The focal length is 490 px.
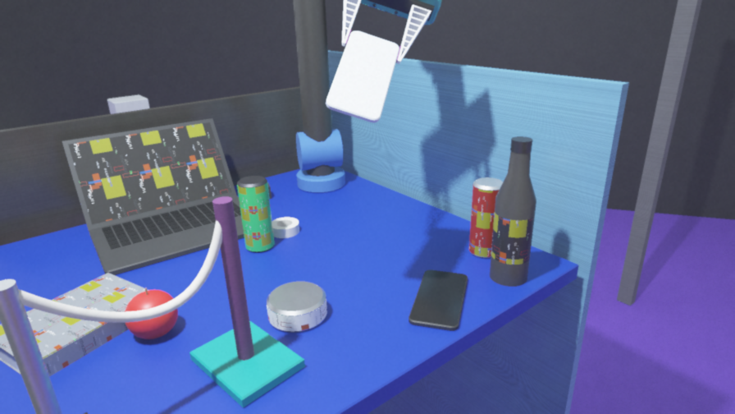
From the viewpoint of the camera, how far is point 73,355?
0.635 m

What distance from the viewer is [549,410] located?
3.296ft

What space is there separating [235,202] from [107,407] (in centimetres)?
58.5

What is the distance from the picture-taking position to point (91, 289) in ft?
2.443

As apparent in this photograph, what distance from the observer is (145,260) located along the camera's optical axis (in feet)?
2.824

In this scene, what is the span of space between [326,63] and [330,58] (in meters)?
0.193

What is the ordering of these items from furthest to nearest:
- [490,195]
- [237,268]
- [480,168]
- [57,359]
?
[480,168] → [490,195] → [57,359] → [237,268]

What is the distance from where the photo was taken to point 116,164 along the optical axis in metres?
1.031

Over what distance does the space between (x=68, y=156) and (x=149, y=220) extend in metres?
0.202

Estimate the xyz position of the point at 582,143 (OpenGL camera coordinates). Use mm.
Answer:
(348, 103, -797)

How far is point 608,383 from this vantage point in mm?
1789

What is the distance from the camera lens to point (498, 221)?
2.463 feet

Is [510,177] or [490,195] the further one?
[490,195]

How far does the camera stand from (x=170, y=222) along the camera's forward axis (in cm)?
100.7

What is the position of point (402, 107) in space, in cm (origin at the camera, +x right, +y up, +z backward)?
(7.9, 22.5, -110.9)

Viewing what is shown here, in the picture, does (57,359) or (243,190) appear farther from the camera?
(243,190)

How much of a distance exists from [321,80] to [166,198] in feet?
1.393

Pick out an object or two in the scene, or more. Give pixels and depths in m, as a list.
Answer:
- bottle (513, 218): 0.731 m
- can (296, 306): 0.679 m
- phone (363, 77): 0.624 m
